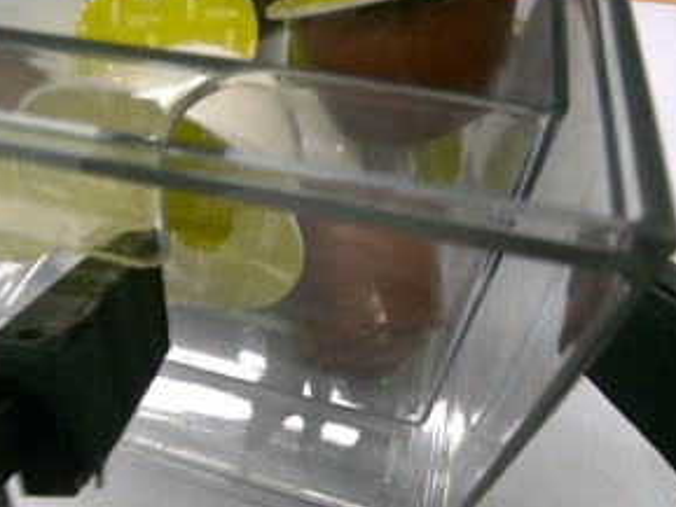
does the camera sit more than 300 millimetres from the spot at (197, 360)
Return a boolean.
false
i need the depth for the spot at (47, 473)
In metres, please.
Roughly 0.065 metres from the viewpoint.
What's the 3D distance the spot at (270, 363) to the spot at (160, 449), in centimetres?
Around 3.7 centimetres, point to point.
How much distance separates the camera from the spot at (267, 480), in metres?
Roughly 0.132 metres from the viewpoint.
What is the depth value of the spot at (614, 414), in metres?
I'd say 0.143 metres.
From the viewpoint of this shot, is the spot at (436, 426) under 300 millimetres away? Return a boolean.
true
